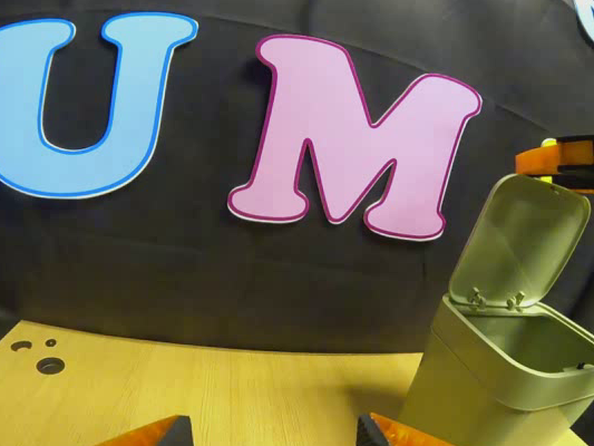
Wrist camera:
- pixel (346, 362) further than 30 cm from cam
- yes
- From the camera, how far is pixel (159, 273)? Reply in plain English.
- About 53.1 cm.
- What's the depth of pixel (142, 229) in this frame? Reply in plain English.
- Roughly 49.0 cm from the viewpoint.
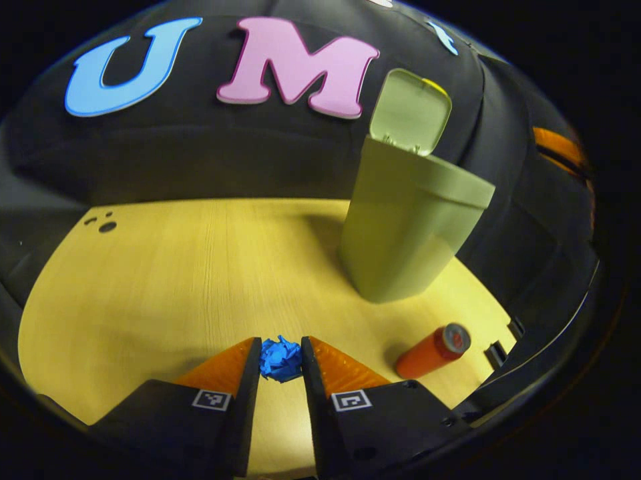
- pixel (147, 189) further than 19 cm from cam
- yes
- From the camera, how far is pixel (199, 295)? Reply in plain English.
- About 29.0 cm.
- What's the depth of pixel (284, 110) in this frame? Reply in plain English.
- Roughly 41.7 cm from the viewpoint.
